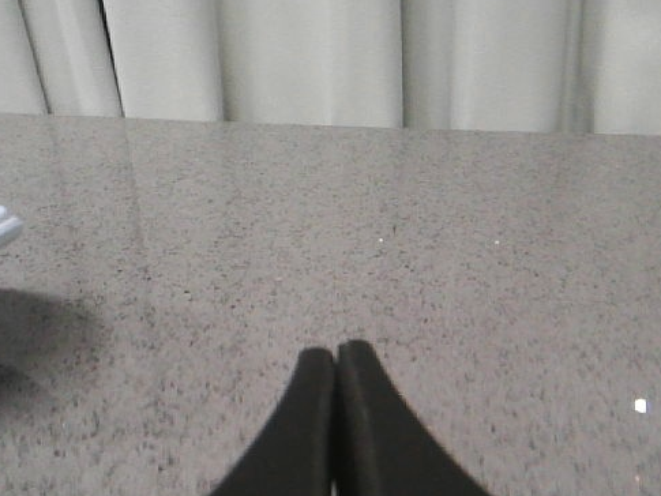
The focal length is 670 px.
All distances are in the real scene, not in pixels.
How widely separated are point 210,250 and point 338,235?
0.267ft

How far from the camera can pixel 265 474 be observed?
0.077 meters

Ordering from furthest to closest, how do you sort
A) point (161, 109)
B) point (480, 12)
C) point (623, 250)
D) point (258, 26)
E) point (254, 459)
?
point (161, 109) > point (258, 26) > point (480, 12) > point (623, 250) > point (254, 459)

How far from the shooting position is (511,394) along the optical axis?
11.86 inches

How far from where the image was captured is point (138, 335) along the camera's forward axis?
0.342m

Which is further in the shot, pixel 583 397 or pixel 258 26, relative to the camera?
pixel 258 26

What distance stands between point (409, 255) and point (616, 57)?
27.8 centimetres

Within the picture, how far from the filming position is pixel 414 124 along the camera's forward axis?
0.604m

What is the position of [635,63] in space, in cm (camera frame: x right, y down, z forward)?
(24.7, -14.9, 53.3)

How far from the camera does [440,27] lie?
1.830 ft

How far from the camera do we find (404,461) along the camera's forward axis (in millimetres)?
78

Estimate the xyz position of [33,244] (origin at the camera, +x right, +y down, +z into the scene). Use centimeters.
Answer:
(-18.7, -0.2, 42.4)

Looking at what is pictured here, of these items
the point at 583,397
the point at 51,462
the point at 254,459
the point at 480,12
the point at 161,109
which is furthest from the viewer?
the point at 161,109

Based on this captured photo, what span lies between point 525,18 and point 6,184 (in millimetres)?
422

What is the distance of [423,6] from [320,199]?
0.671 feet

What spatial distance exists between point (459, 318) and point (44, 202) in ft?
1.004

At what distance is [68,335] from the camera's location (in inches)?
13.50

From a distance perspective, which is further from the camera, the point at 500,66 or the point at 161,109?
the point at 161,109

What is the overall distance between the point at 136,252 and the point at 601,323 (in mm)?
269

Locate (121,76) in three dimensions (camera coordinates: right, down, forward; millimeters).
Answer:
(-191, -157, 610)

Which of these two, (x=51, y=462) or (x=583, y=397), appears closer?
(x=51, y=462)

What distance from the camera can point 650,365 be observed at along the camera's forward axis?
0.316m

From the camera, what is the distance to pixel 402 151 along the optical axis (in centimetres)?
54.5
